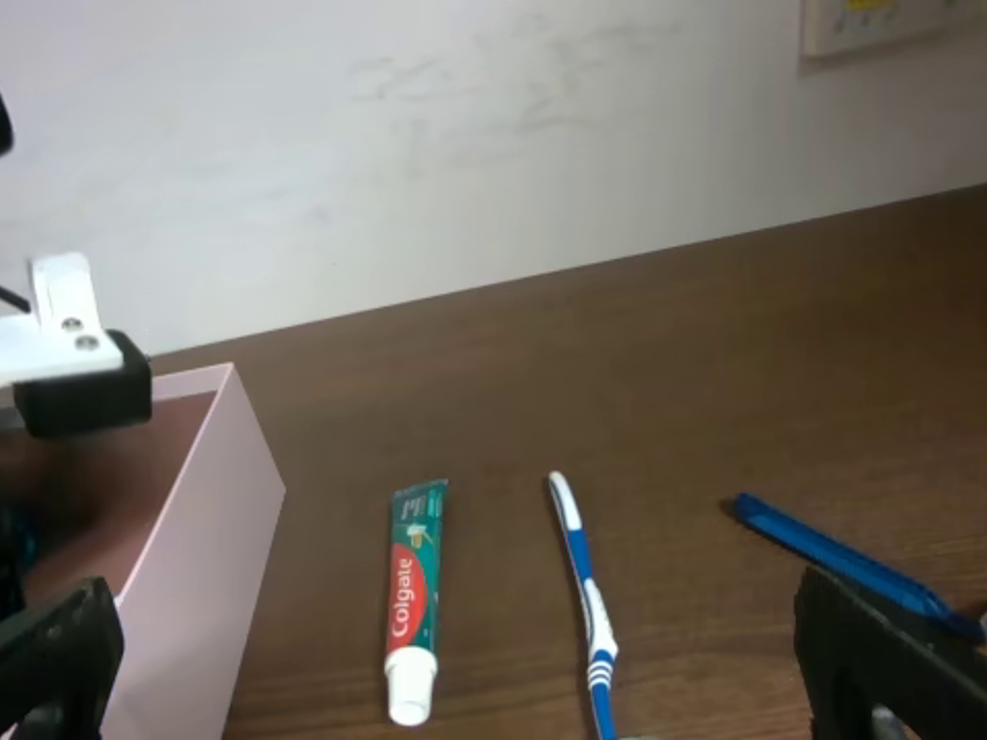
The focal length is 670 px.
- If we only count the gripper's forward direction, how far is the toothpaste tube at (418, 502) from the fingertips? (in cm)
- Close to 22.5 centimetres.
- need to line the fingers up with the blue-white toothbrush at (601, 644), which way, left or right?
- Right, judging by the image.
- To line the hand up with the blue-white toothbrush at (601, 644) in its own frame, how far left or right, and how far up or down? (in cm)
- It's 6.3 centimetres to the right and 13.6 centimetres down in the gripper's frame.
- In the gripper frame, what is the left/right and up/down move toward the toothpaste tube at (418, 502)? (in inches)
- The in-plane displacement from the gripper axis to the toothpaste tube at (418, 502) amounts to 0.5 inches to the left and 5.7 inches down.
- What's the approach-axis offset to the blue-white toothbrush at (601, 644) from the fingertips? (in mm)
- About 121 millimetres along the axis.
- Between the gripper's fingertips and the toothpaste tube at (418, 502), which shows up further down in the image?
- In the image, the gripper's fingertips appear further down.
